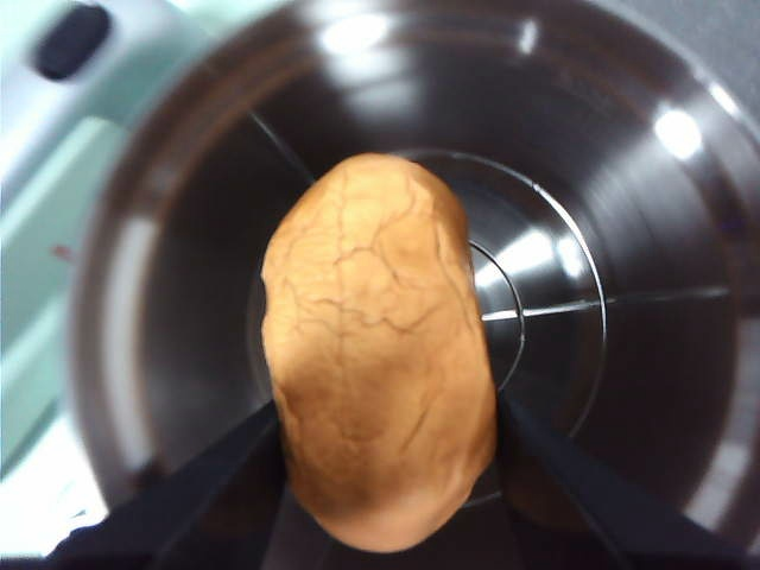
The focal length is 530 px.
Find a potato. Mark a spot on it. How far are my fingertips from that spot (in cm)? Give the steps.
Where the fingertips would meet: pixel (393, 411), depth ~ 12.3 cm
Potato: pixel (373, 331), depth ~ 10.4 cm
Ahead = object depth - fingertip depth = 10.4 - 12.3 = -1.9 cm
Right of the fingertips ~ -0.4 cm
Down from the fingertips ~ -2.0 cm
Total distance = sqrt(ahead**2 + right**2 + down**2) = sqrt((-1.9)**2 + (-0.4)**2 + (-2.0)**2) = 2.8 cm
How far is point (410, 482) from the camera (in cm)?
10.1
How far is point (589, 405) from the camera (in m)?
0.172
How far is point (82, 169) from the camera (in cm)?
16.4
